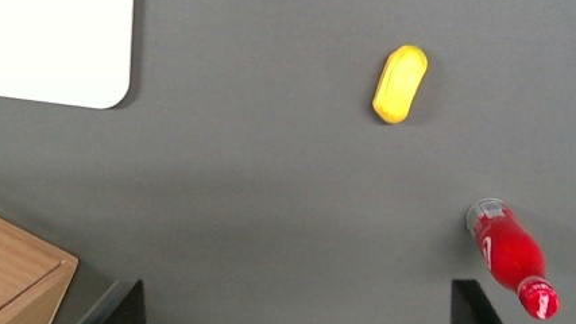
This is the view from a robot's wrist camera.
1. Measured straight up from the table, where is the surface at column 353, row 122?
0 mm
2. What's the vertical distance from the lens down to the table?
574 mm
